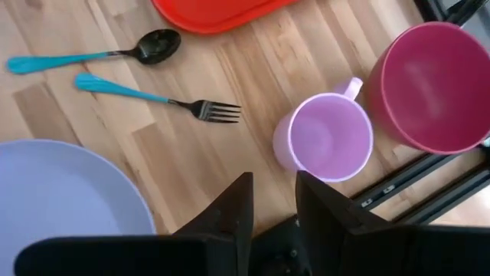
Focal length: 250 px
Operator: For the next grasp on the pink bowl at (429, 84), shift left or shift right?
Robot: right
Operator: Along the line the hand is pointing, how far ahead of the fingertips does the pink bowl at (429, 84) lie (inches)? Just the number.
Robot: 9.5
